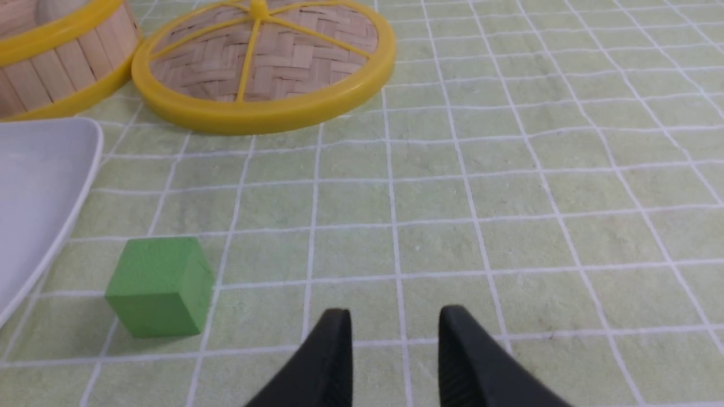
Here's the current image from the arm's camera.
Question: Depth reading at the green cube? Answer in a sentence.
Answer: The estimated depth of the green cube from the camera is 23.5 cm.

Question: Edge to edge, how wide is the green cube? Answer in a sentence.
Answer: The green cube is roughly 5.1 cm across.

